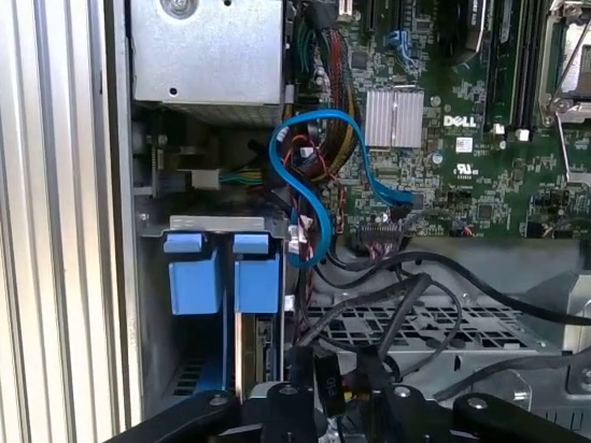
Say the depth of the spot at pixel (86, 112). In mm, please. Reply in plain English.
Answer: The estimated depth of the spot at pixel (86, 112) from the camera is 335 mm.
Who's closer to the camera, the spot at pixel (483, 134) or the spot at pixel (348, 70)? Reply in plain English.
Answer: Comparing how far the spot at pixel (483, 134) and the spot at pixel (348, 70) are from the camera, the nearer is the spot at pixel (348, 70).
Is the camera more than 730 mm away from the spot at pixel (416, 43)?
Answer: nope
Calculate the distance from the spot at pixel (412, 9) to the spot at pixel (483, 134). In mm, please. Reply in plain English.
Answer: The direct distance between the spot at pixel (412, 9) and the spot at pixel (483, 134) works out to 111 mm.
Not the pixel distance, the real one: how far is the spot at pixel (416, 43) from the spot at pixel (86, 112)? In mm, please. Reply in plain English.
Answer: The spot at pixel (416, 43) and the spot at pixel (86, 112) are 260 mm apart.
Compute the norm of the vector from the spot at pixel (348, 70) to the spot at pixel (101, 360). In mm, please. Reply in plain English.
Answer: Going straight from the spot at pixel (348, 70) to the spot at pixel (101, 360) covers 305 mm.
From the camera, how far is the spot at pixel (94, 357)? In mm, please. Reply in plain English.
Answer: The spot at pixel (94, 357) sits 359 mm from the camera.
